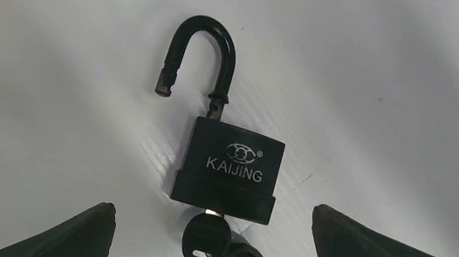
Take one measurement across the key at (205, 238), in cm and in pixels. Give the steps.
True size: about 2.7 cm
Endpoints: (182, 236), (230, 242)
Size in the image = sqrt((230 - 182)^2 + (242 - 236)^2) = 48 px
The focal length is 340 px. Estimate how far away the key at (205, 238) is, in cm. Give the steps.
Depth = focal length * true size / size in the image = 340 * 2.7 / 48 = 19.1 cm
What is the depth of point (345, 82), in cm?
22.3
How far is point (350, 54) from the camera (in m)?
0.222
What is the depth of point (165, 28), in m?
0.190
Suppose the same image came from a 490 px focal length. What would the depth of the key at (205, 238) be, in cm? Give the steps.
Depth = focal length * true size / size in the image = 490 * 2.7 / 48 = 27.6 cm
